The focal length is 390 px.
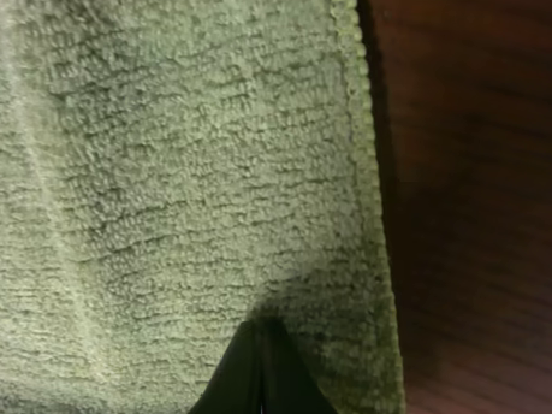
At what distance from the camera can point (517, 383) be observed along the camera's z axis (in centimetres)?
8.8

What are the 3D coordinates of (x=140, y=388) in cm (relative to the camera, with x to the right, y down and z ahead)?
(-3.9, 5.2, 10.9)

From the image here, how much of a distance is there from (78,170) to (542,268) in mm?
99

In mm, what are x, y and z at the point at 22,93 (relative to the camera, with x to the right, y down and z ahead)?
(-57, -25, 84)

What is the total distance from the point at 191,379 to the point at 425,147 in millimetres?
82

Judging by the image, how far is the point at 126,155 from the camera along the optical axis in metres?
0.084

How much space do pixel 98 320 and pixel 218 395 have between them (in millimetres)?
58

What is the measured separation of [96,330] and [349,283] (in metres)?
0.070

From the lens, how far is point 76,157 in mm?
86

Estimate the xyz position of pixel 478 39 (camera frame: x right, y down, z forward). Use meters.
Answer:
(0.034, -0.028, 0.066)

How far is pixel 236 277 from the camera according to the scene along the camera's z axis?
0.089 metres

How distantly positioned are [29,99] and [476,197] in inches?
3.78

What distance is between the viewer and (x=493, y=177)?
74 millimetres

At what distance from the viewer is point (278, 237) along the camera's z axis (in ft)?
0.275

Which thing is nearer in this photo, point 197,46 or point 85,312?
point 197,46

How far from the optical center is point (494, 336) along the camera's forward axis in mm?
85

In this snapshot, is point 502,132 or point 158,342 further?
point 158,342

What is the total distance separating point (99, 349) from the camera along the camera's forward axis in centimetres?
10.7

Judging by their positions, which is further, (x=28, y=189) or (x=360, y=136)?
(x=28, y=189)

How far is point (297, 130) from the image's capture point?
0.075 metres

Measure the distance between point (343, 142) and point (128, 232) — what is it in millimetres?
54
